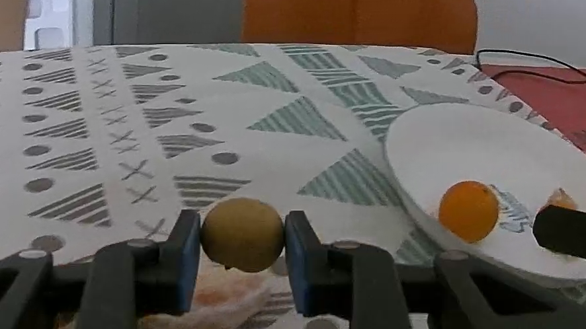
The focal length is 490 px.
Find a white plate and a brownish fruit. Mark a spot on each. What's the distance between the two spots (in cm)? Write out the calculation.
White plate: pixel (439, 146), depth ≈ 36.6 cm
Brownish fruit: pixel (241, 230), depth ≈ 13.4 cm
Gap across the image ≈ 15.3 cm
Depth gap = 36.6 − 13.4 = 23.2 cm
Distance = √(gap across the image² + depth gap²) = √(15.3² + 23.2²) = 27.8 cm
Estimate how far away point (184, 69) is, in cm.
47.5
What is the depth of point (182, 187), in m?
0.32
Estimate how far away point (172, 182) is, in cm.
31.6
